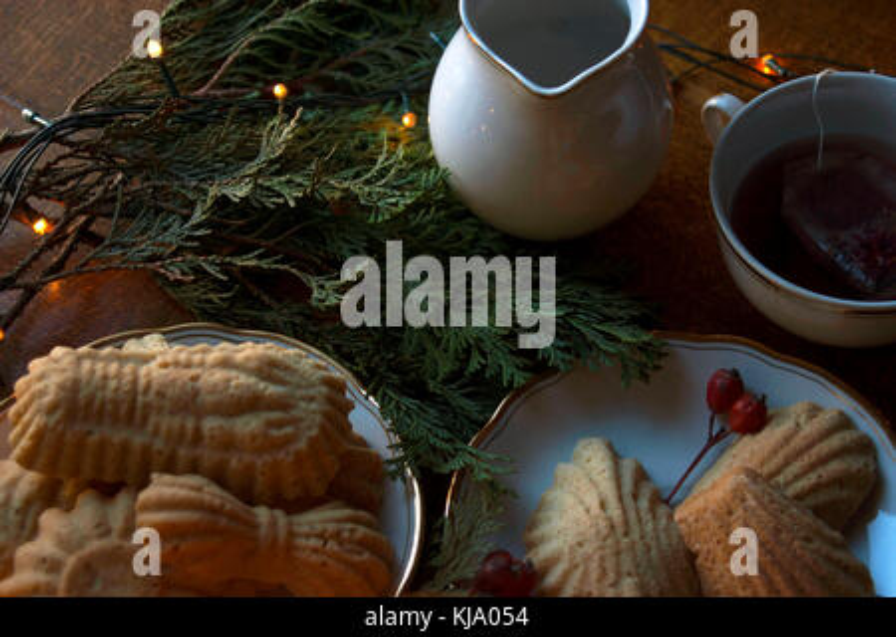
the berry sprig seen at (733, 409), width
1.5 centimeters
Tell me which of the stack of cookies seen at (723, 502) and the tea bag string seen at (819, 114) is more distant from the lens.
the tea bag string
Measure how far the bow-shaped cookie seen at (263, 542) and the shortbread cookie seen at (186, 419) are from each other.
3.6 centimeters
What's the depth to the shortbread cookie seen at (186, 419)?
34.8 centimeters
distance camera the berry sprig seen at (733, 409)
38.9 centimeters
